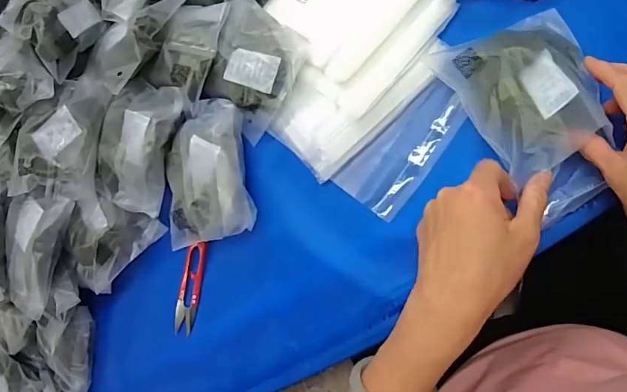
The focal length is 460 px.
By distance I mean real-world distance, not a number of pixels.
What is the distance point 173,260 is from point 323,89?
221 mm

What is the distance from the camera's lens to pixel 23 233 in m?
0.40

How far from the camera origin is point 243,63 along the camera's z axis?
1.314ft

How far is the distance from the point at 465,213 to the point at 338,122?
153 mm

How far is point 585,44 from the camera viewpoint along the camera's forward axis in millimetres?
325

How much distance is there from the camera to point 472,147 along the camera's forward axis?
0.36 m

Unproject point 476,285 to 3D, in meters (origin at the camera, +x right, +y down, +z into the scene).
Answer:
(0.101, 0.056, 0.269)

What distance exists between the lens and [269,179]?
1.375ft

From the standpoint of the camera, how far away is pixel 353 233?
0.39 m

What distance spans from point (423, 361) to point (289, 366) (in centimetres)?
16.4

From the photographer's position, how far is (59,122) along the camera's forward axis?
401 mm

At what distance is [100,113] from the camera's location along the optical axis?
429mm

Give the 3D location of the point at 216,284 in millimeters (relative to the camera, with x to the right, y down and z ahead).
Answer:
(-95, 84, 430)

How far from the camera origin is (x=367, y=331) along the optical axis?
383 millimetres

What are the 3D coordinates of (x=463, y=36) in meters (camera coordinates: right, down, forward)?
(0.124, -0.137, 0.359)

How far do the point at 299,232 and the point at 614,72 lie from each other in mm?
287
